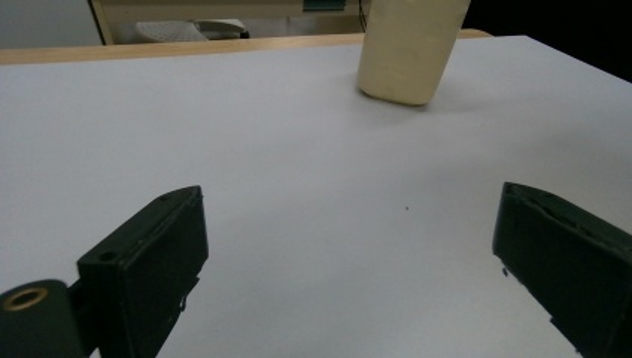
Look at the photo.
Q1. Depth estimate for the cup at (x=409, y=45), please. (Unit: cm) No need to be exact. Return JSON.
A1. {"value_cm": 29}

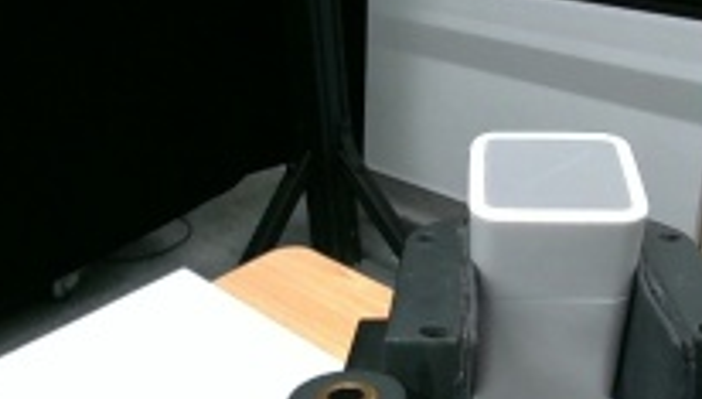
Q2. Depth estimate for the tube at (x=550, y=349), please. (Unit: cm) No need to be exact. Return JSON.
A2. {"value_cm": 9}

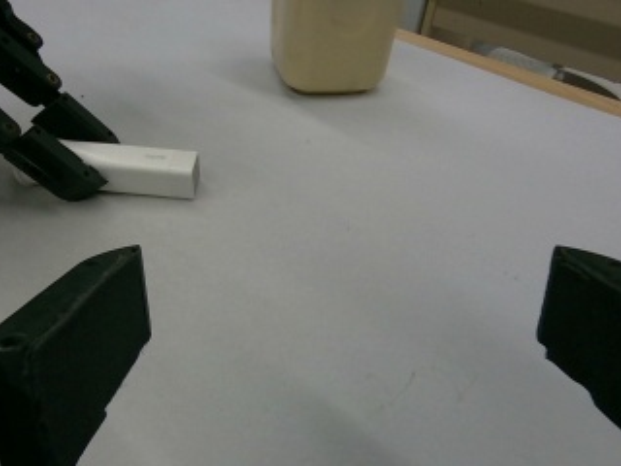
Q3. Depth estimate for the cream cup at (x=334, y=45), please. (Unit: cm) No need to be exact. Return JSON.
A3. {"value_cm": 29}

